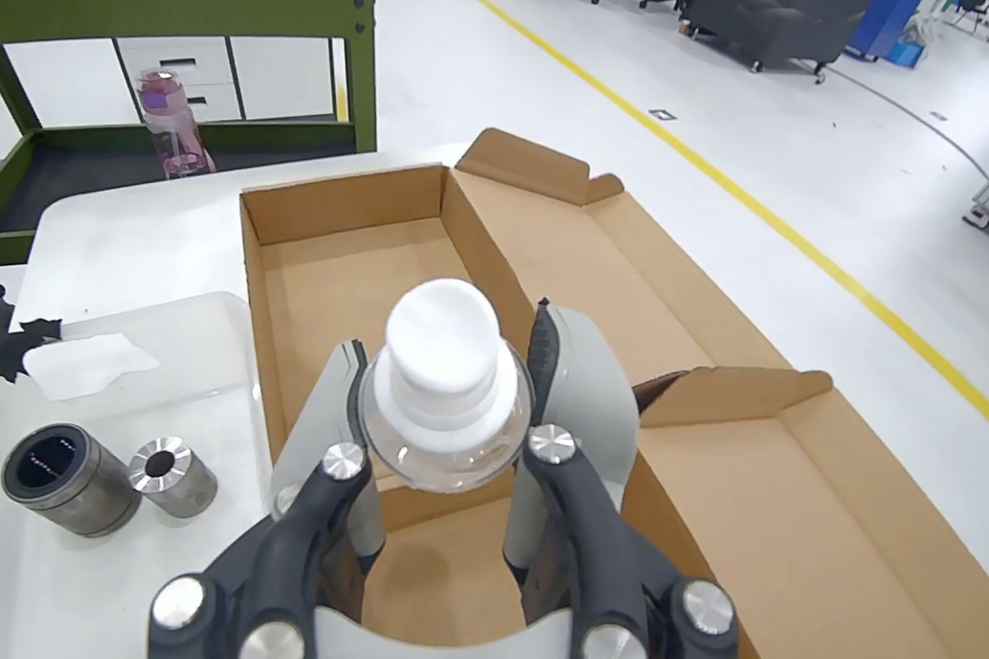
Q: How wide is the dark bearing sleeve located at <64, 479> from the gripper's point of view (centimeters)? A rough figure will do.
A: around 6 cm
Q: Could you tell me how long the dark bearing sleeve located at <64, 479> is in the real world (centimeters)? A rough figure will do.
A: around 8 cm
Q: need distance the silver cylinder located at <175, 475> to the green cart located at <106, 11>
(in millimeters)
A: around 533 mm
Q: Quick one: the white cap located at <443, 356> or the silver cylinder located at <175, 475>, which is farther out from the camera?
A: the silver cylinder
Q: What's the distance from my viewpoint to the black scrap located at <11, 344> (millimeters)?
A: around 280 mm
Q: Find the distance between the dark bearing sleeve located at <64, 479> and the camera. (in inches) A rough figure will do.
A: around 10 in
